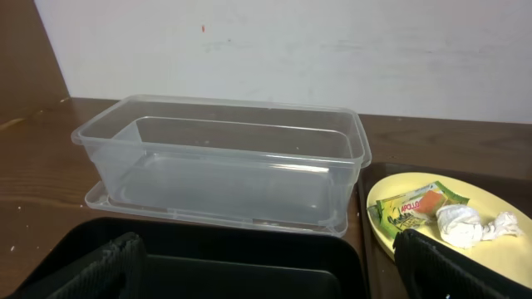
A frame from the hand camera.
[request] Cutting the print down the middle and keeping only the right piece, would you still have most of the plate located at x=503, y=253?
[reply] yes
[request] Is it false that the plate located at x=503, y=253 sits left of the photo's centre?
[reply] yes
